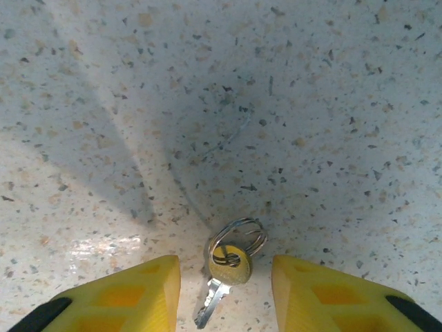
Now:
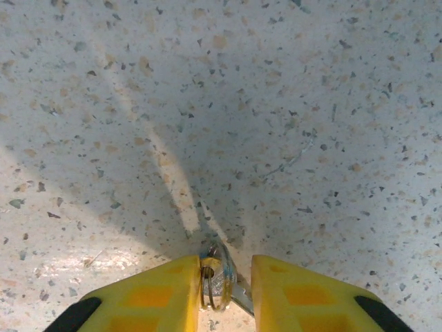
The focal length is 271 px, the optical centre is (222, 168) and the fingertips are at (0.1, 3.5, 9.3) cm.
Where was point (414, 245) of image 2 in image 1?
[369, 222]
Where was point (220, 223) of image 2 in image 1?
[164, 203]
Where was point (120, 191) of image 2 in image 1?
[66, 174]
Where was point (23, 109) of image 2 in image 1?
out of view
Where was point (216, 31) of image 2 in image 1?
[140, 8]
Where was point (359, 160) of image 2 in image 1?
[302, 134]
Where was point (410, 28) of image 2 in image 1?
out of view
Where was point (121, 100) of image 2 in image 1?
[55, 85]
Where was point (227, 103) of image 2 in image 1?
[159, 82]
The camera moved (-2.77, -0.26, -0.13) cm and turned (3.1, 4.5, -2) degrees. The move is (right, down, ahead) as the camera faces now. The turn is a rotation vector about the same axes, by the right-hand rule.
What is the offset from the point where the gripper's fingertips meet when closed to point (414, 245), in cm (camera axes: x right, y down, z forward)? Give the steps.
Match in image 1: (369, 222)
Lens distortion: small
Without the rotation = (369, 222) rotated by (-3.1, -4.5, 2) degrees = (342, 240)
Parallax in x = 342 - 414 = -72 px
Pixels from centre = 342 - 222 = 120 px
Depth = (focal length × move right - pixels from centre × move ahead) / parallax = (271 × (-2.77) - 120 × (-0.13)) / (-72) = (-750.67 - (-15.6)) / (-72) = -735.07 / (-72) = 10.2 cm
Right of the camera = (x - centre x) × depth / focal length = (414 - 222) × 10.2 / 271 = 7.2 cm
Down from the camera = (y - centre y) × depth / focal length = (245 - 168) × 10.2 / 271 = 2.9 cm
From the fingertips = (right, down, depth) - fingertips = (7.2, 2.9, 10.2) - (0.1, 3.5, 9.3) = (7.1, -0.6, 0.9) cm
Would closing now pinch that exact spot? no
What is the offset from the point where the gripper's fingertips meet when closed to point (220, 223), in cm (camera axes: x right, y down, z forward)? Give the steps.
Match in image 1: (164, 203)
Lens distortion: small
Without the rotation = (164, 203) rotated by (-3.1, -4.5, 2) degrees = (139, 216)
Parallax in x = 139 - 220 = -81 px
Pixels from centre = 139 - 222 = -83 px
Depth = (focal length × move right - pixels from centre × move ahead) / parallax = (271 × (-2.77) - (-83) × (-0.13)) / (-81) = (-750.67 - 10.79) / (-81) = -761.46 / (-81) = 9.4 cm
Right of the camera = (x - centre x) × depth / focal length = (220 - 222) × 9.4 / 271 = -0.1 cm
Down from the camera = (y - centre y) × depth / focal length = (223 - 168) × 9.4 / 271 = 1.9 cm
From the fingertips = (right, down, depth) - fingertips = (-0.1, 1.9, 9.4) - (0.1, 3.5, 9.3) = (-0.2, -1.6, 0.1) cm
Would closing now pinch that exact spot? maybe
